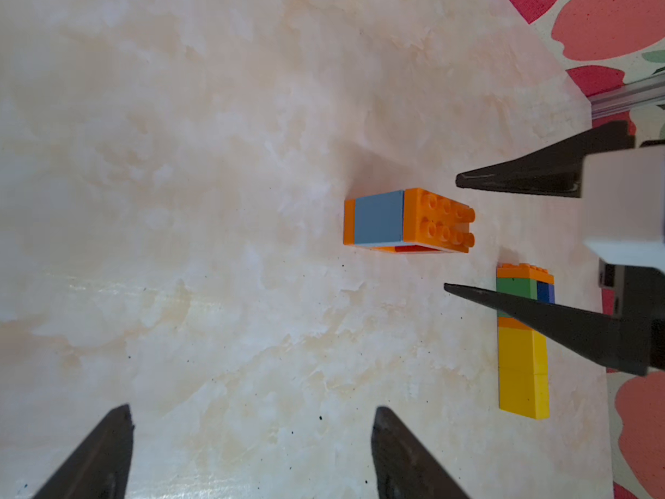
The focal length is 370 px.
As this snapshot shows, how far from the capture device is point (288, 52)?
0.24 metres

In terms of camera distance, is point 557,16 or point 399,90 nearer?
point 399,90

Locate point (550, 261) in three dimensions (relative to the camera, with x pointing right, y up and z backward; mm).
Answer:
(281, -10, -571)

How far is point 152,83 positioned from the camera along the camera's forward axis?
0.17 meters

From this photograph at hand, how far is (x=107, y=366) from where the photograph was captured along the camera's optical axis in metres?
0.16

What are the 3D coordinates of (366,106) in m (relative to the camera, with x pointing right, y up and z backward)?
(0.025, 0.110, -0.304)

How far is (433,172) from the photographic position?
372 millimetres

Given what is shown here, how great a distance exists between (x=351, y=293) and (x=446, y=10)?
12.65 inches

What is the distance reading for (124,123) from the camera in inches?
6.40

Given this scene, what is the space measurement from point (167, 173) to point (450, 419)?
316 mm

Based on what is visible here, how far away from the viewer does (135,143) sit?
16.7 centimetres

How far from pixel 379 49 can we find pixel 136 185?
0.25 meters

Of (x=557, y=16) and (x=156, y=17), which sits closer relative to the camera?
(x=156, y=17)

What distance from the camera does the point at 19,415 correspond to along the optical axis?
131 millimetres

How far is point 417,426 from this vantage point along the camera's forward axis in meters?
0.33

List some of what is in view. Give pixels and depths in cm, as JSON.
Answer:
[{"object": "yellow-orange-green assembly", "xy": [522, 377], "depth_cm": 42.4}]

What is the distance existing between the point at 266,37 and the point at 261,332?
18.0 centimetres
